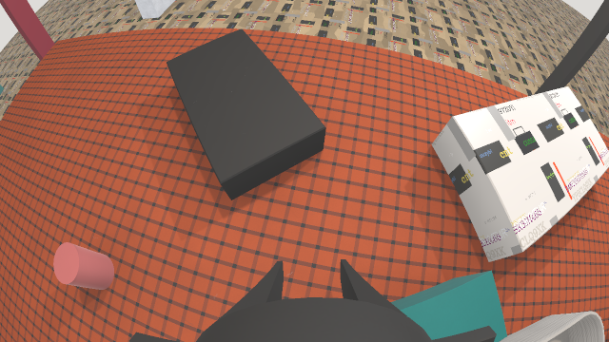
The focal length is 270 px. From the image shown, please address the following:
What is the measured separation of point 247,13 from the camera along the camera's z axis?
4.665 ft

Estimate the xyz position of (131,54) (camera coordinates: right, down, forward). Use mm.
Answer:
(-196, -133, 246)

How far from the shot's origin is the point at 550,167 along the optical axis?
14.5cm

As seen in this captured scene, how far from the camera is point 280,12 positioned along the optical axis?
142.1cm

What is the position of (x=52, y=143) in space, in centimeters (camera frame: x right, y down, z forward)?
(-26.1, -2.8, 19.5)

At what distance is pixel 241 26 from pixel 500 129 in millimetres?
1526

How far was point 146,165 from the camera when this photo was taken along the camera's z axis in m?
0.185

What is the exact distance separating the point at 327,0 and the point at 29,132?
1.732m

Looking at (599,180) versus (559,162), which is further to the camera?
(599,180)

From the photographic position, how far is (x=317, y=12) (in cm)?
142.3

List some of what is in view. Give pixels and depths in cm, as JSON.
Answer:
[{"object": "box", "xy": [245, 112], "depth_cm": 16.9}, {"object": "block", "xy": [457, 307], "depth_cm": 10.6}, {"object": "cylinder", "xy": [83, 267], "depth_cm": 11.7}]

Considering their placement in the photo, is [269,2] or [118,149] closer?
[118,149]

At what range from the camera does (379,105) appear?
0.690 feet

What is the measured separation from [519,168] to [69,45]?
1.818 feet

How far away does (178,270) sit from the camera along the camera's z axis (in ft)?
0.501

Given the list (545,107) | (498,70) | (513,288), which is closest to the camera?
(513,288)

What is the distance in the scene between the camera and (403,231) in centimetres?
16.6

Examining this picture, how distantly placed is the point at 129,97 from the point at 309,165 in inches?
7.31
